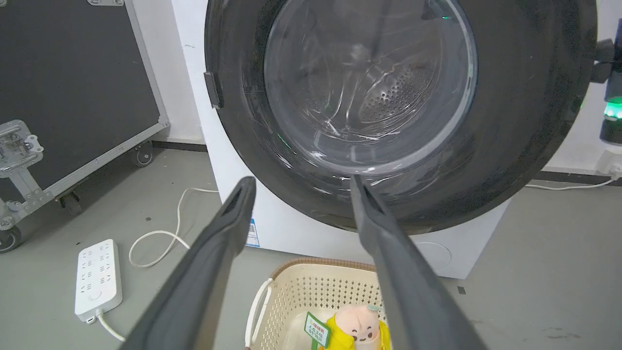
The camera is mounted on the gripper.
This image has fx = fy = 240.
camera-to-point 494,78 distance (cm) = 30.2
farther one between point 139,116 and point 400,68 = point 139,116
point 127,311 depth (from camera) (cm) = 55.0
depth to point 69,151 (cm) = 75.5
